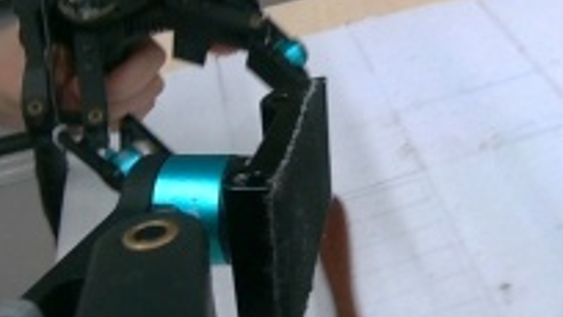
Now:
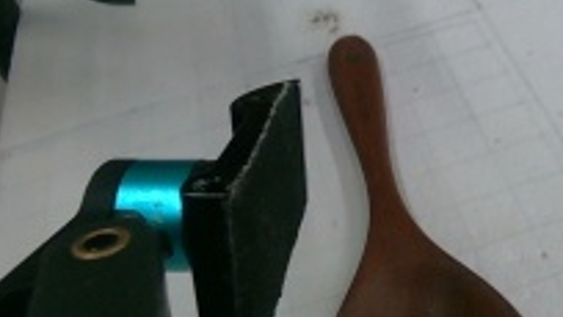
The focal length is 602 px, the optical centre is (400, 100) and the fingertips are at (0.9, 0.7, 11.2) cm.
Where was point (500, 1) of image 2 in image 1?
[439, 163]
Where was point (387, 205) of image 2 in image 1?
out of view
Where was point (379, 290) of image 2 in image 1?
out of view
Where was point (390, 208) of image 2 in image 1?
out of view
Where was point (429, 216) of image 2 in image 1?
out of view
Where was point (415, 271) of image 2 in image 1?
out of view
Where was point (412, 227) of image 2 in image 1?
out of view
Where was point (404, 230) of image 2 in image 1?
out of view
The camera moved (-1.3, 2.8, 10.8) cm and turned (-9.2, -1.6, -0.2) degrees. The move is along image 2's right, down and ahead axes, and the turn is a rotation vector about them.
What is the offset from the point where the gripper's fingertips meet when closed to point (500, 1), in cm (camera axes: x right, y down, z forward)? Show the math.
Same point in image 1: (439, 163)
Lens distortion: small
With the camera's turn undone = (439, 163) rotated by (9.2, 1.6, 0.2) degrees = (456, 66)
Disparity in y = 66 - 1 = 65 px
Pixels from centre = 66 - 100 = -34 px
Depth = (focal length * move down - pixels from centre * move ahead) / disparity = (602 * 2.8 - (-34) * 10.8) / 65 = (1685.6 - (-367.2)) / 65 = 2052.8 / 65 = 31.6 cm
Right of the camera = (x - centre x) * depth / focal length = (500 - 400) * 31.6 / 602 = 5.2 cm
Down from the camera = (y - centre y) * depth / focal length = (1 - 100) * 31.6 / 602 = -5.2 cm
Offset = (right, down, depth) - fingertips = (5.2, -5.2, 31.6) - (0.9, 0.7, 11.2) = (4.3, -5.9, 20.4) cm
Between the fingers? no
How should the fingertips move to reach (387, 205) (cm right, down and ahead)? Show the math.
Same point in image 1: out of view, so can't triangulate
Depth by eye: about 22.8 cm
Right of the camera = (x - centre x) * depth / focal length = (387 - 400) * 22.8 / 602 = -0.5 cm
Down from the camera = (y - centre y) * depth / focal length = (205 - 100) * 22.8 / 602 = 4.0 cm
Offset = (right, down, depth) - fingertips = (-0.5, 4.0, 22.8) - (0.9, 0.7, 11.2) = (-1.4, 3.3, 11.6) cm
Between the fingers? no
